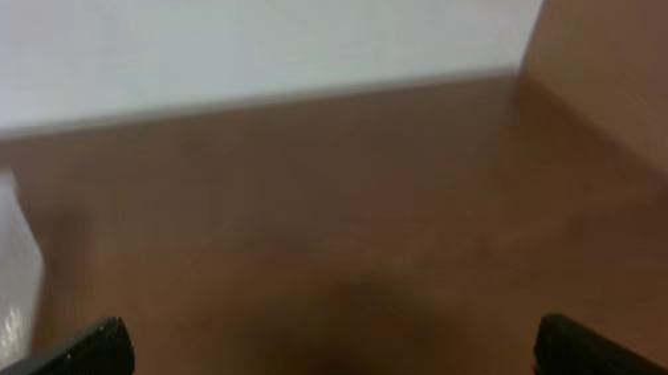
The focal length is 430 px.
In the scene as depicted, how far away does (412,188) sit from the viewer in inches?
19.26

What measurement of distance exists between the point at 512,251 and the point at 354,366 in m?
0.199

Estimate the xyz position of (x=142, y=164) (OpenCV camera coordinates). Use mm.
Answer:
(-229, -27, 508)

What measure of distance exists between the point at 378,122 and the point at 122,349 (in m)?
0.528

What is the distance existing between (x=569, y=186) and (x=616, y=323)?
185 mm

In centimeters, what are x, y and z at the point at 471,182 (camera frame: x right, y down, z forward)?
(15.8, -0.6, 50.1)

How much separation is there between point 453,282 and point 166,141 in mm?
387

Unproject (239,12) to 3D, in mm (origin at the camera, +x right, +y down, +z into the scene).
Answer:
(-122, -225, 551)

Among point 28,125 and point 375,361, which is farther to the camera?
point 28,125

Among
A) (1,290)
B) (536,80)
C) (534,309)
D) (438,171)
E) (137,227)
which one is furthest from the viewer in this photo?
(536,80)

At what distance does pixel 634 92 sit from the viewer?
548 millimetres

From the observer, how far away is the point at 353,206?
0.465m

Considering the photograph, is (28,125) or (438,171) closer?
(438,171)

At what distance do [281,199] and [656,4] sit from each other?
49.0 cm

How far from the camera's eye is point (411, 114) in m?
0.612

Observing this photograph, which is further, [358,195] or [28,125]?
[28,125]

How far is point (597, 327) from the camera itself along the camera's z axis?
1.181 feet

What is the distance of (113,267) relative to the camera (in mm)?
391

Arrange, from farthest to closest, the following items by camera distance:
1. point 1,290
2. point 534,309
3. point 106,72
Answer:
point 106,72, point 534,309, point 1,290

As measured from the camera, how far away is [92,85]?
55.5 centimetres

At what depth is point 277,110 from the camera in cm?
61.1

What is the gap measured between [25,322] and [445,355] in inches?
13.09

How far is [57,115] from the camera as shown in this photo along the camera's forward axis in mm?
567
